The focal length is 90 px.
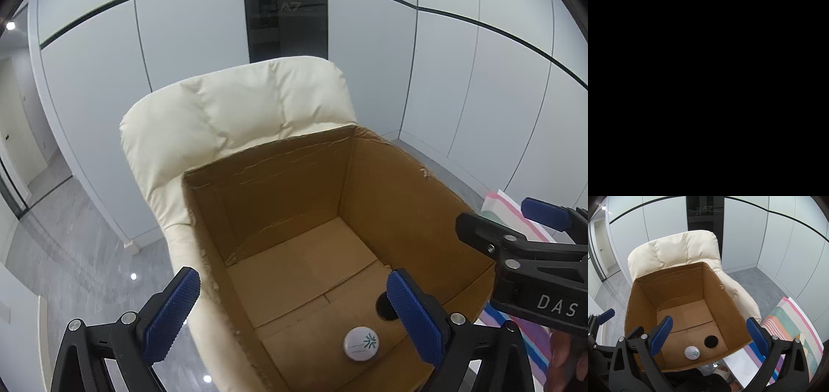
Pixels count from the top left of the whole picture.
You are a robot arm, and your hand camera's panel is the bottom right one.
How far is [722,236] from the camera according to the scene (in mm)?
880

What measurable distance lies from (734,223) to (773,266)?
2.794 feet

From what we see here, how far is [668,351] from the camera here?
0.946 feet

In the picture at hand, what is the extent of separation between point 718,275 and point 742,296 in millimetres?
170

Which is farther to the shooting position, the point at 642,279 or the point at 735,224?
the point at 735,224

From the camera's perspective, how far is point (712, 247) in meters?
0.457

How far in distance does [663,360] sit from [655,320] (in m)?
0.191

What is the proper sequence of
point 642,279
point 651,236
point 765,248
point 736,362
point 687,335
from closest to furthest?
point 736,362, point 642,279, point 687,335, point 651,236, point 765,248

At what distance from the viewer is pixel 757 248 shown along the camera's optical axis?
3.900 feet

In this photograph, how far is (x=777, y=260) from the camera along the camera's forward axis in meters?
1.021

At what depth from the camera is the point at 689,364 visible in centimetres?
26.4

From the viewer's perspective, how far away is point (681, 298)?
0.430 meters

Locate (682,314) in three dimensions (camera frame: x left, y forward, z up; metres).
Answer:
(0.124, 0.416, -0.109)

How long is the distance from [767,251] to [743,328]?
1.431 m

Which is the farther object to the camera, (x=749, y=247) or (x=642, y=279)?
(x=749, y=247)

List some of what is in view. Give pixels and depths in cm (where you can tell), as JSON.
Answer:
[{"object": "open brown corrugated cardboard box", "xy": [684, 292], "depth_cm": 41.1}, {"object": "flat matte black circle", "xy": [711, 341], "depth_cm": 33.0}, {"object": "round white disc", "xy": [692, 352], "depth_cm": 28.4}, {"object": "cream quilted padded chair", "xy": [678, 252], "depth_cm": 44.4}, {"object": "pastel striped mat", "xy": [791, 325]}]

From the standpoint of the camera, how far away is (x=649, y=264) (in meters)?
0.386

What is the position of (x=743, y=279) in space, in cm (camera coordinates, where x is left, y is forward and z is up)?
(-49.1, 124.5, 16.9)
